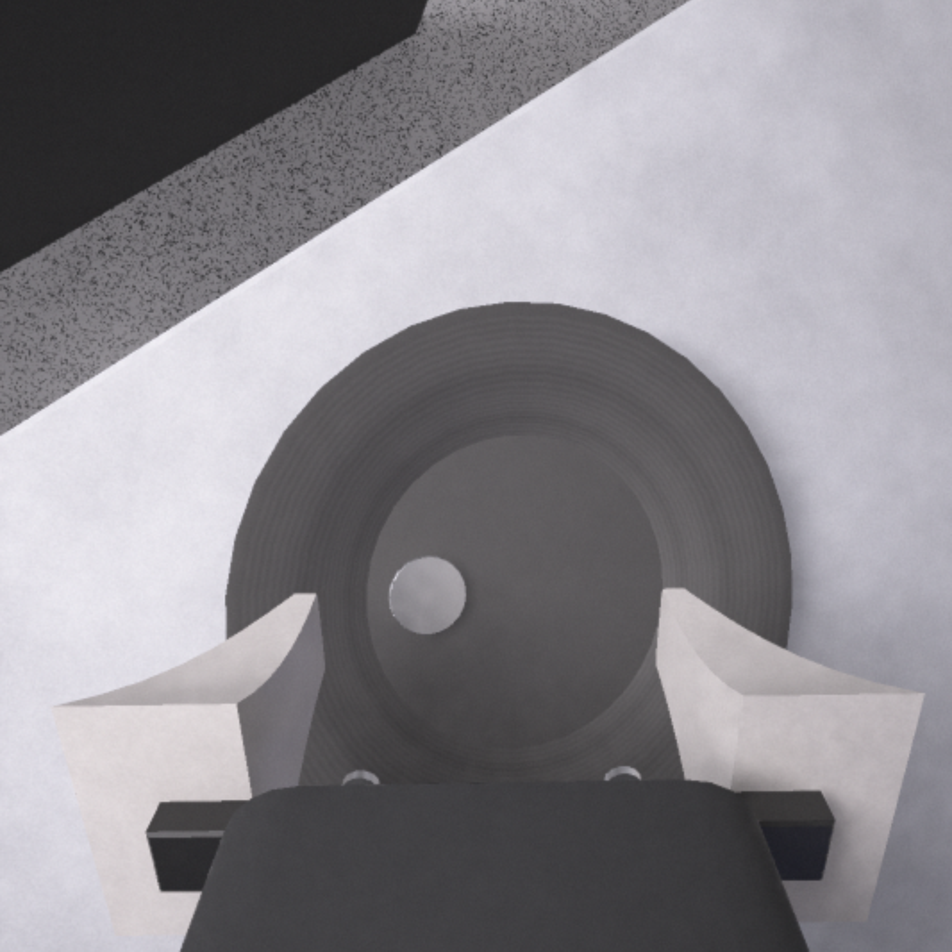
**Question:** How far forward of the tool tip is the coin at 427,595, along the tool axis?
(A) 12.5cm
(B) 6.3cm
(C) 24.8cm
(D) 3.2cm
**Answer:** (D)

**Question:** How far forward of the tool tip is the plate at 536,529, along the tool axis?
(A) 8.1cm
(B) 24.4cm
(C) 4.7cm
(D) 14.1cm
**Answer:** (C)

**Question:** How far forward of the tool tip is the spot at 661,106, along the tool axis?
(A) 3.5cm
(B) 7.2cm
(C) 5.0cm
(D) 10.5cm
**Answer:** (D)

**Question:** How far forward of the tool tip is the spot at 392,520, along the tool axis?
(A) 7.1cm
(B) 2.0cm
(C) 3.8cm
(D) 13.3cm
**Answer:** (C)

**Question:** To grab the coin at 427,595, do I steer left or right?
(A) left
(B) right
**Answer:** (A)

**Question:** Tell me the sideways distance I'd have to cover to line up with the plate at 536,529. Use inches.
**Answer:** Right: 0.5in.

